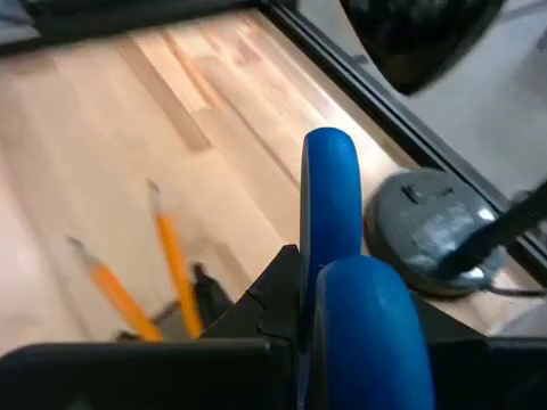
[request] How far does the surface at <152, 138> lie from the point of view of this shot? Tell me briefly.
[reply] The surface at <152, 138> appears at a camera distance of 36.5 cm.
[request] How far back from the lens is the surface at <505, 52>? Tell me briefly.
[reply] The camera sees the surface at <505, 52> at a depth of 226.7 cm.
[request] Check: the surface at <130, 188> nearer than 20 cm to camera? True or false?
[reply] false
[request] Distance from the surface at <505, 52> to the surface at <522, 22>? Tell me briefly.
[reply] From the surface at <522, 22> to the surface at <505, 52> it is 53.9 cm.
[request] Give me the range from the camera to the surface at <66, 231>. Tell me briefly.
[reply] The surface at <66, 231> has a depth from the camera of 29.9 cm.
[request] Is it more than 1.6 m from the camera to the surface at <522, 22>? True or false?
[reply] true
